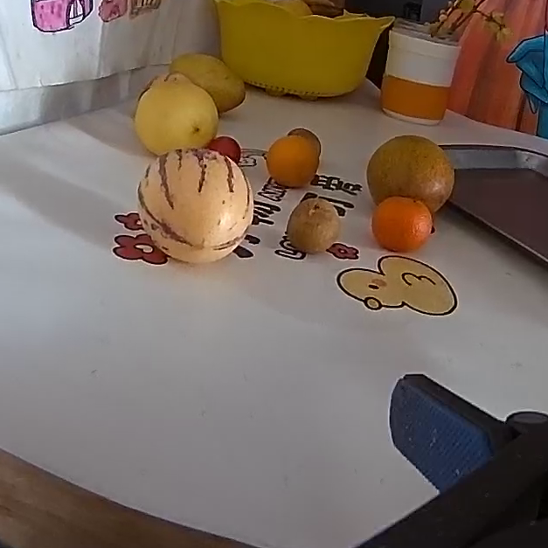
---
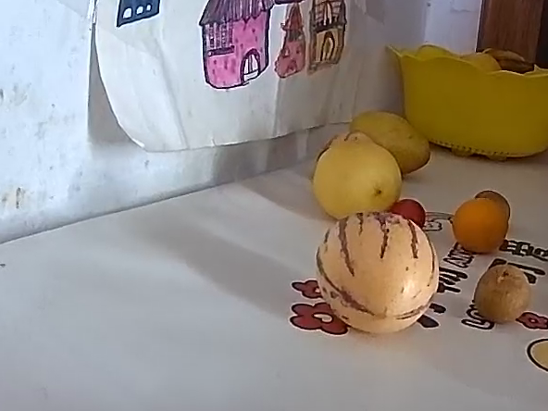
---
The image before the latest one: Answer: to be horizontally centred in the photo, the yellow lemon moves right.
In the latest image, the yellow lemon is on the right.
